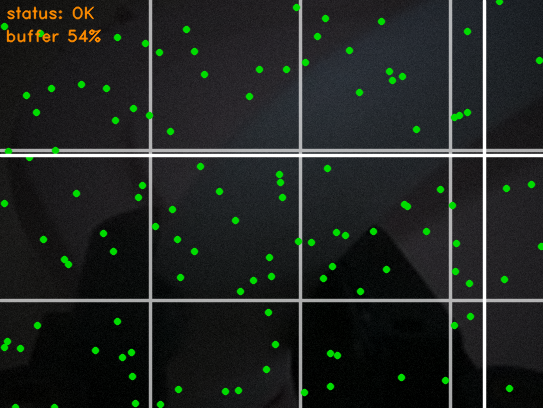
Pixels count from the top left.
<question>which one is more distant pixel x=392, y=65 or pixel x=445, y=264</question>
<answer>pixel x=445, y=264</answer>
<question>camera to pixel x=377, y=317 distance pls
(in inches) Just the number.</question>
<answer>3.2</answer>
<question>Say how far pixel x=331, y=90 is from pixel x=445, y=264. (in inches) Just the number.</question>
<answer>2.6</answer>
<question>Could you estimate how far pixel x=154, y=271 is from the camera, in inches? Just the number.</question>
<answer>3.6</answer>
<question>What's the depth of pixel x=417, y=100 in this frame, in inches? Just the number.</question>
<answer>3.3</answer>
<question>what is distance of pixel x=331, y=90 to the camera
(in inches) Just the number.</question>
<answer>3.3</answer>
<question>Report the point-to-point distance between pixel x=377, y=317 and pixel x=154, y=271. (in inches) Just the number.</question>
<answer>1.1</answer>
